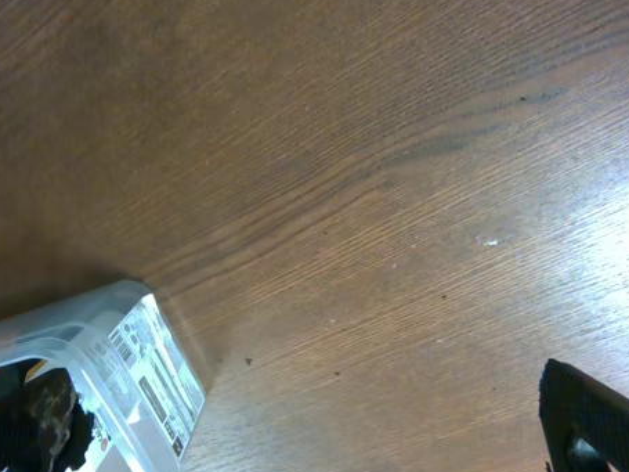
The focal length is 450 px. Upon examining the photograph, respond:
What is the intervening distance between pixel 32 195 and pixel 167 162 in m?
0.100

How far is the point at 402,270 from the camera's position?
0.924 ft

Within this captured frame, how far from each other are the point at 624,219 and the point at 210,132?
9.48 inches

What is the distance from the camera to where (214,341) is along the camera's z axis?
313 millimetres

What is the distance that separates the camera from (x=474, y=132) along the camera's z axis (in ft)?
0.819

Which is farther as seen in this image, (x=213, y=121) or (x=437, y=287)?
(x=437, y=287)

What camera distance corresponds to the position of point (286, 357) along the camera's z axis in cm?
31.2

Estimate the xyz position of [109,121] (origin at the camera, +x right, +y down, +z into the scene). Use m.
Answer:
(-0.125, -0.070, 0.265)

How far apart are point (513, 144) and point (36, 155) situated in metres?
0.288

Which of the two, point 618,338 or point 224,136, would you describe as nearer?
point 224,136

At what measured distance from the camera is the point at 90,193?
0.282 metres

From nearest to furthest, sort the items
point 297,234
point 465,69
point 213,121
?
point 465,69, point 213,121, point 297,234

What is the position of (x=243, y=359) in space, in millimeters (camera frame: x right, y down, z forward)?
(-50, 87, 316)

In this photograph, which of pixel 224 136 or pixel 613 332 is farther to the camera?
pixel 613 332

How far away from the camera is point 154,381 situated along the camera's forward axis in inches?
9.82

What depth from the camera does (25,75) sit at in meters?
0.259

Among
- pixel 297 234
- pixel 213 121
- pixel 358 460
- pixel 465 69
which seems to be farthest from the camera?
pixel 358 460

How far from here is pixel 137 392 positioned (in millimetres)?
234

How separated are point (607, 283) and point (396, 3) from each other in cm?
20.2

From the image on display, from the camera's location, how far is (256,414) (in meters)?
0.332

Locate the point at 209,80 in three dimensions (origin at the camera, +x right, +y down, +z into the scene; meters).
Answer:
(-0.060, -0.088, 0.252)

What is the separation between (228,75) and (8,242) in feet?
0.649

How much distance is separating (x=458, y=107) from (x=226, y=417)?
268 millimetres
